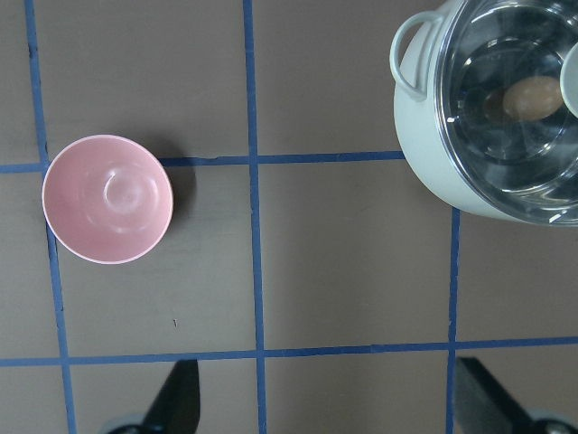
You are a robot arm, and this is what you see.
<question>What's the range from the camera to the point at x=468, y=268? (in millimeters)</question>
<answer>507 mm</answer>
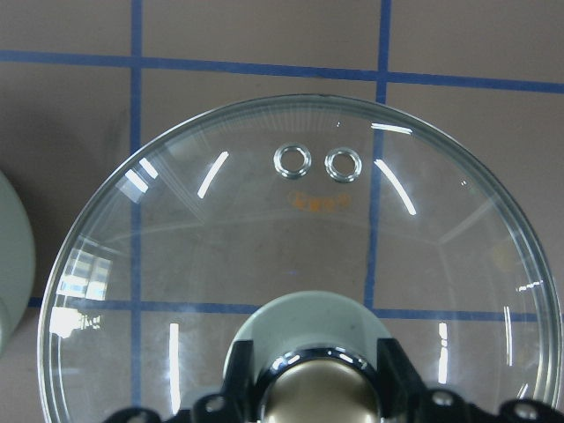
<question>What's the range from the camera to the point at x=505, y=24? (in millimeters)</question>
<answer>392 mm</answer>
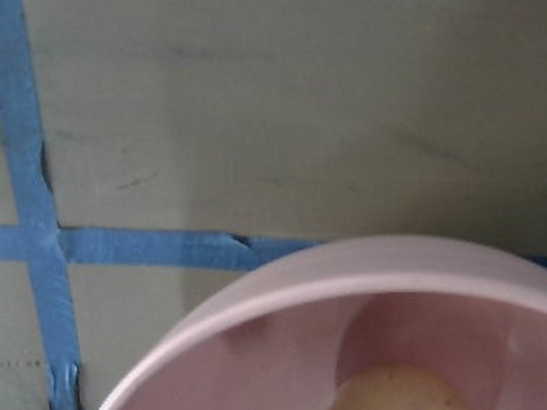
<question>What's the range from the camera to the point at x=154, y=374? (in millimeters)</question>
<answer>128 mm</answer>
